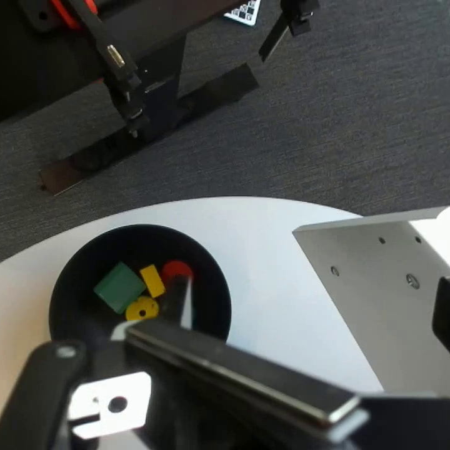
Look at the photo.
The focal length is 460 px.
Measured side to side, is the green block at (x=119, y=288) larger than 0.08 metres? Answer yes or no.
no
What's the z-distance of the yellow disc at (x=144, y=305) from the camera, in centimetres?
around 48 centimetres
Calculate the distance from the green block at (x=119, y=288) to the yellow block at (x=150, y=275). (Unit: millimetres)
around 33 millimetres
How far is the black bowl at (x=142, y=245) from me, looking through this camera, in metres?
around 0.46 metres
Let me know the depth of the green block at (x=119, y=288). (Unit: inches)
around 18 inches
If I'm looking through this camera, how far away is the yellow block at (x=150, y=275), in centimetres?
around 47 centimetres
